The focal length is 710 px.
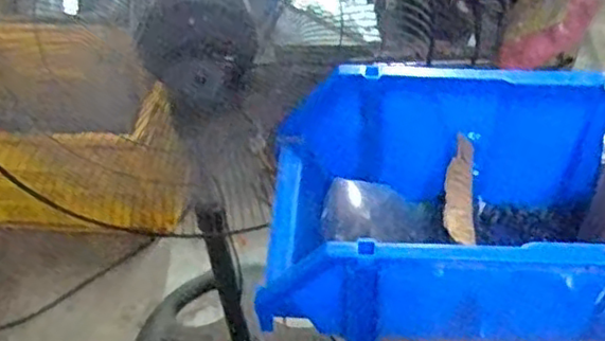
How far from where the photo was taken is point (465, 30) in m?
1.801

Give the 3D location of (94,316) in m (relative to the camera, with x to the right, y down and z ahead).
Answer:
(-0.459, 0.326, 1.605)

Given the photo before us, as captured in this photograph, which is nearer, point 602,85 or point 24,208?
point 602,85

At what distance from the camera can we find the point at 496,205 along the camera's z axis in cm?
70.6

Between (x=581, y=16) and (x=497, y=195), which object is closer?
(x=497, y=195)

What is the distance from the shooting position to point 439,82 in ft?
2.110

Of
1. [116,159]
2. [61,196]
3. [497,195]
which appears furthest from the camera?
[61,196]

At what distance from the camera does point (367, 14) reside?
1864mm

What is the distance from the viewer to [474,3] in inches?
70.04

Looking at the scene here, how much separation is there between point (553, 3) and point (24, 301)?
1.388 m

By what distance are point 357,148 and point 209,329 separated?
925mm

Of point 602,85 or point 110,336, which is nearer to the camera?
point 602,85

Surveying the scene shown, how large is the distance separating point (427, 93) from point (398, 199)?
0.114 metres

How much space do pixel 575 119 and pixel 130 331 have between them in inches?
46.94

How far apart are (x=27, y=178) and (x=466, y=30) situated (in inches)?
44.53

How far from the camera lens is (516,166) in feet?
2.250

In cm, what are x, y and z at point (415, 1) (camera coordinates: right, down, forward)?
(27.9, -40.8, 176.4)

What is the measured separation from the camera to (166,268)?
1.663 m

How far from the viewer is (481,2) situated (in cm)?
177.6

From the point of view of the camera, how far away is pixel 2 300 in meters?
1.663

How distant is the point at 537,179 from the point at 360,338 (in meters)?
0.241

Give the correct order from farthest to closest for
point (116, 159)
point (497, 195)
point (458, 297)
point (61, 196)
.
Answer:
point (61, 196) → point (116, 159) → point (497, 195) → point (458, 297)

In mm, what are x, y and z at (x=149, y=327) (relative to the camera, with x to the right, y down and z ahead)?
(-331, 345, 1565)
